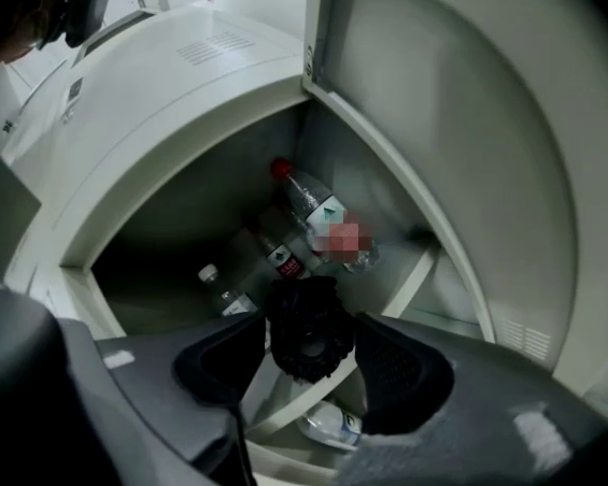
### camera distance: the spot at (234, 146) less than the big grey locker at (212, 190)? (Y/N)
Y.

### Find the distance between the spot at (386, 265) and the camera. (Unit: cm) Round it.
The z-distance from the camera to the spot at (386, 265) is 20 centimeters.

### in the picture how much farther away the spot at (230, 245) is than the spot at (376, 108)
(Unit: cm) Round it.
Relative to the camera, the spot at (230, 245) is deeper than the spot at (376, 108) by 35 centimeters.

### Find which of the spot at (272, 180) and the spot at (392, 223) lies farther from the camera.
Of the pair the spot at (272, 180) and the spot at (392, 223), the one farther out is the spot at (272, 180).

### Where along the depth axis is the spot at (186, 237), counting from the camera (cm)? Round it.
The spot at (186, 237) has a depth from the camera of 24 centimeters.

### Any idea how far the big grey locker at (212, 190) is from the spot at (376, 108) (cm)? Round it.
The distance of the big grey locker at (212, 190) from the spot at (376, 108) is about 21 centimeters.

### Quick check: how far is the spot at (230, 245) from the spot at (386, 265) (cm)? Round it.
Straight-line distance, the spot at (230, 245) to the spot at (386, 265): 39 centimeters.

